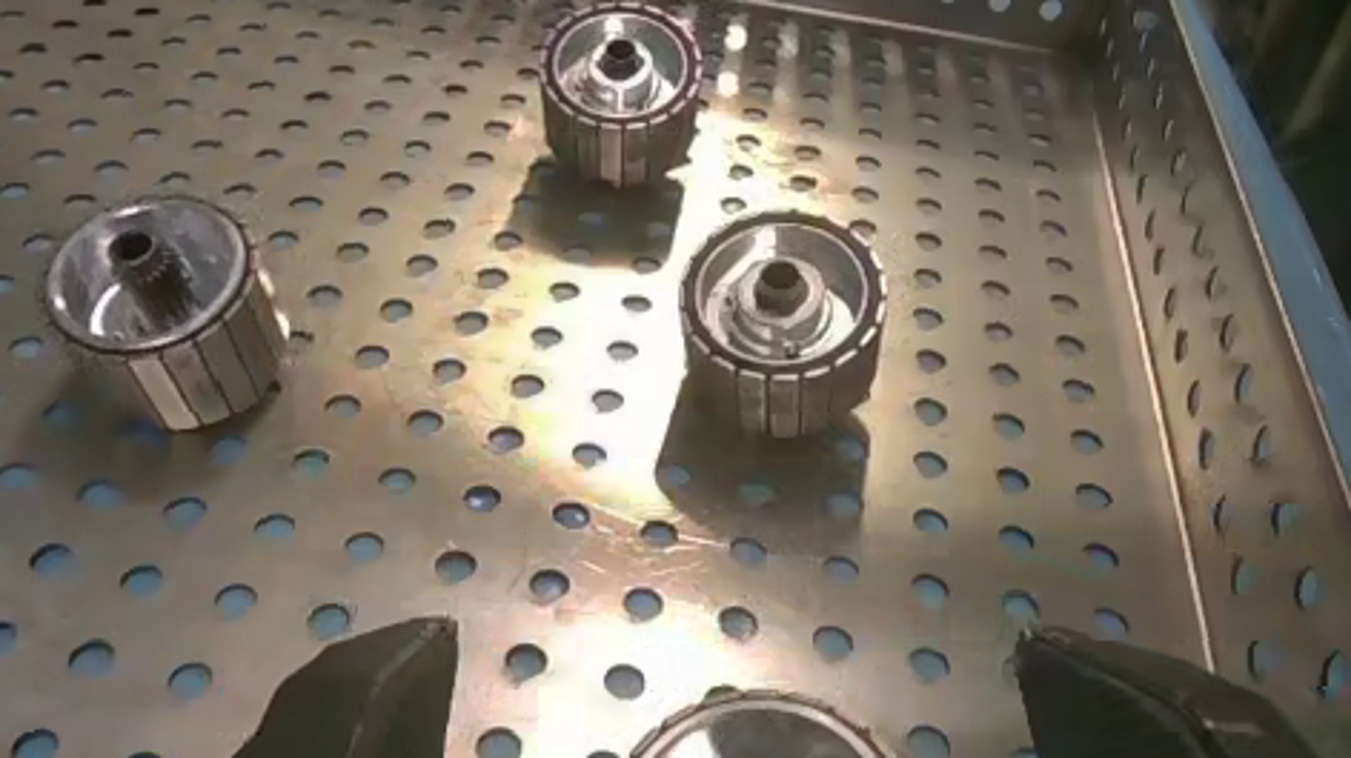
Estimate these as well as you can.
the faceted metal roller near (155,287) measured width = 3.1 cm
